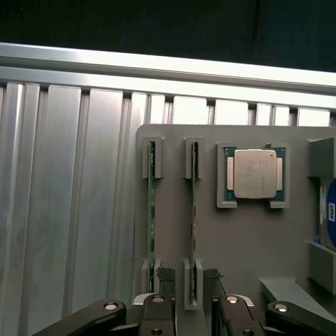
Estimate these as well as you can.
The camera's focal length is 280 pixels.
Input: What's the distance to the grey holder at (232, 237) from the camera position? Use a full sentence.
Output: By my estimate, the grey holder at (232, 237) is 25 centimeters from the camera.
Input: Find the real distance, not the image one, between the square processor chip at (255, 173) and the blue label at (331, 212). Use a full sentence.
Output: The distance from the square processor chip at (255, 173) to the blue label at (331, 212) is 7 centimeters.
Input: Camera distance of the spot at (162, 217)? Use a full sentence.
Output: The spot at (162, 217) sits 25 centimeters from the camera.
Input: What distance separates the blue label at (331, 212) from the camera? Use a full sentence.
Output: The blue label at (331, 212) has a depth from the camera of 22 centimeters.
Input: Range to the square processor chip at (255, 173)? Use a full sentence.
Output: The distance between the lens and the square processor chip at (255, 173) is 24 centimeters.
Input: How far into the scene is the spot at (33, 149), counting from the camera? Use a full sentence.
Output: The spot at (33, 149) lies at roughly 26 centimeters from the camera.
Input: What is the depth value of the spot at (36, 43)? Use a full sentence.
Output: From where the picture was taken, the spot at (36, 43) is about 113 centimeters away.
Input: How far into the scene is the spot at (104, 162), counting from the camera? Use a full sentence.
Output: The camera depth at the spot at (104, 162) is 26 centimeters.
